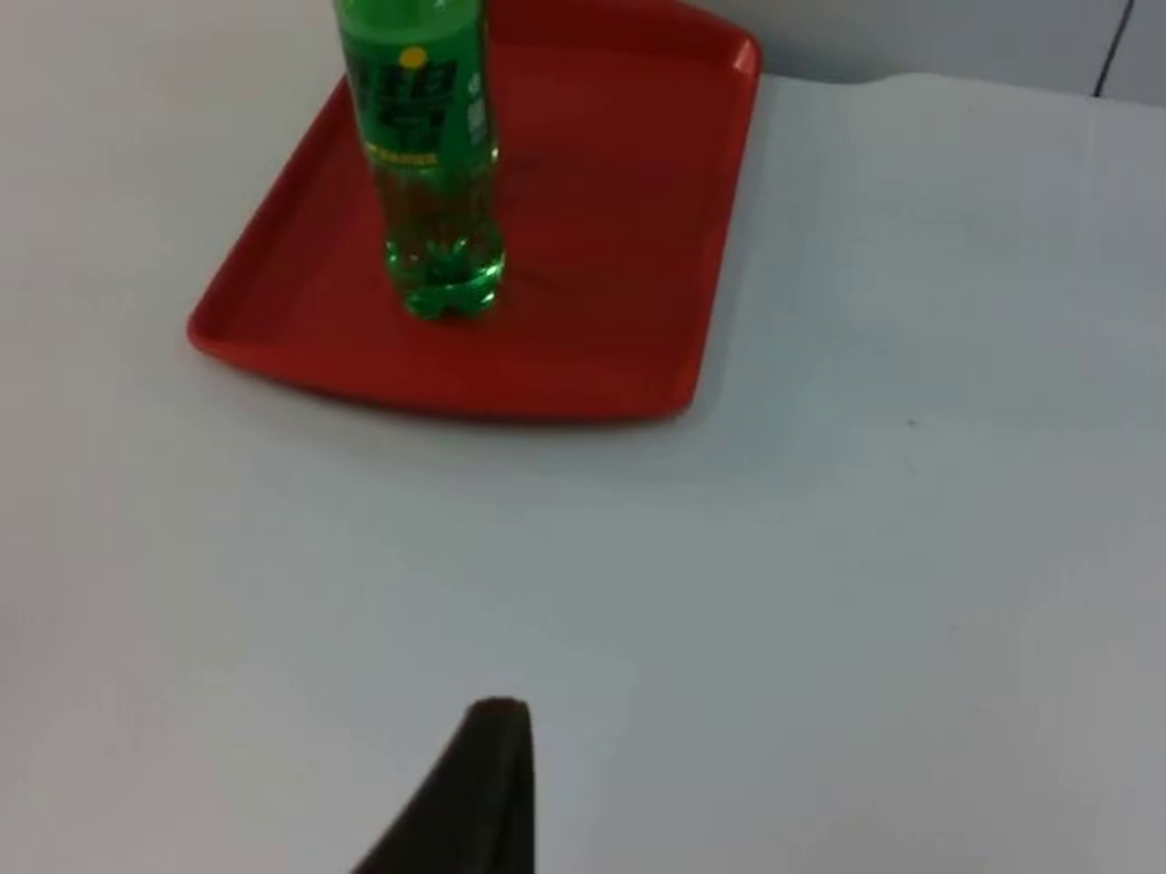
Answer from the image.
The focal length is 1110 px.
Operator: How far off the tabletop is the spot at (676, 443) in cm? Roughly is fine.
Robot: It's 0 centimetres up.
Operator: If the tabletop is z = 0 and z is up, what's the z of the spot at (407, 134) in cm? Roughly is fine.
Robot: It's 11 centimetres up.
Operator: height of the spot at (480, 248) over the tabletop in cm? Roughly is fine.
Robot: It's 4 centimetres up.
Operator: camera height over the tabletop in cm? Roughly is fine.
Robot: The camera is at 39 centimetres.
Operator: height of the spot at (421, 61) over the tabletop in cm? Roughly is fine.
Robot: It's 15 centimetres up.
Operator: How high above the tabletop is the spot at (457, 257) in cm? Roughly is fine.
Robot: Its height is 4 centimetres.
